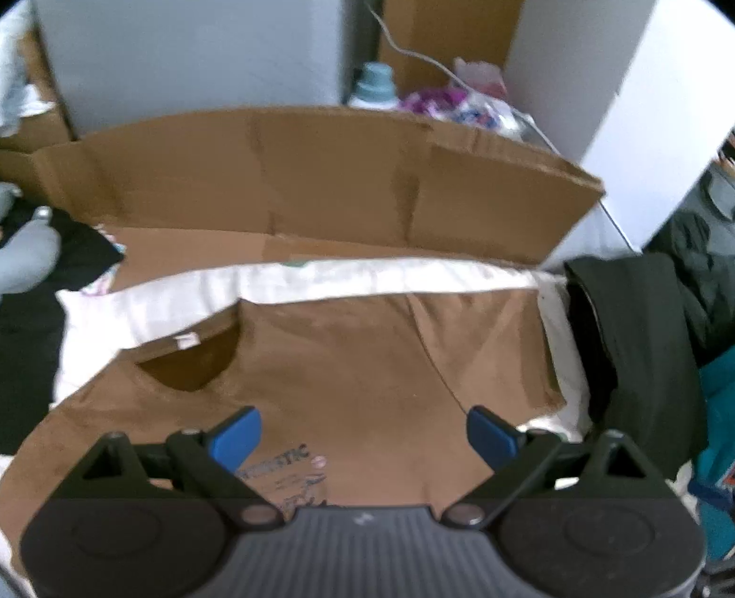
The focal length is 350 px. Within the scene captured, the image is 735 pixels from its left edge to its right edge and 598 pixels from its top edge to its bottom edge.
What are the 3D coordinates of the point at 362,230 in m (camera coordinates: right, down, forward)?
(-0.007, -0.099, 0.497)

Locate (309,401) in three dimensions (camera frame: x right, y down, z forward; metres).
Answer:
(-0.066, 0.116, 0.386)

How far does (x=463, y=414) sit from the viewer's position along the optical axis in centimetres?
36.4

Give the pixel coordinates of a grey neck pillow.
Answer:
(16,259)

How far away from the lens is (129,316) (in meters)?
0.452

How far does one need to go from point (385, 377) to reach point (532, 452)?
0.324 metres

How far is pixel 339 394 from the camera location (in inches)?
15.31

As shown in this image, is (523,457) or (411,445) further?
(411,445)

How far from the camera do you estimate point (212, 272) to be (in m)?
0.491

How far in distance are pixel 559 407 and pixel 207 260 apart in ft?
1.767

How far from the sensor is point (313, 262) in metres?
0.493

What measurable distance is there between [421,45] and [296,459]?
0.654 metres

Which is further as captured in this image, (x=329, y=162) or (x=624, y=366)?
(x=329, y=162)

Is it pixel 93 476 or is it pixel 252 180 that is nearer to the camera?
pixel 93 476

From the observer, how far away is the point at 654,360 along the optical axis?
0.299 meters

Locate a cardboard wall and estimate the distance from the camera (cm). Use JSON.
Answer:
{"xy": [319, 184], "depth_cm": 43.8}

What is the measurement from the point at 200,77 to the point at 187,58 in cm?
3.4

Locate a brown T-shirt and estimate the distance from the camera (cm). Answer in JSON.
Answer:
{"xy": [357, 364], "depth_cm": 40.6}

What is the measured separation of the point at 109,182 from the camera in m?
0.404

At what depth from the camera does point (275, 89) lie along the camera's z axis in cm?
37.5
